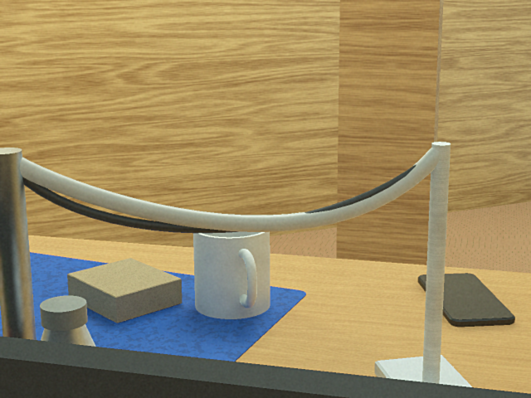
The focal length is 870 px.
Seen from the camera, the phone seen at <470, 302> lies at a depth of 0.95 m.
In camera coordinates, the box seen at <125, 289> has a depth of 0.93 m.
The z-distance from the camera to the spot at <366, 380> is 0.34 m.
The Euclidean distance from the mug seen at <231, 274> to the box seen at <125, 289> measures 0.12 m.
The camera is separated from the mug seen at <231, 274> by 0.91 m.
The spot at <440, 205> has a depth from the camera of 0.70 m.
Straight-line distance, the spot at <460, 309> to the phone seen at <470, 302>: 0.03 m.
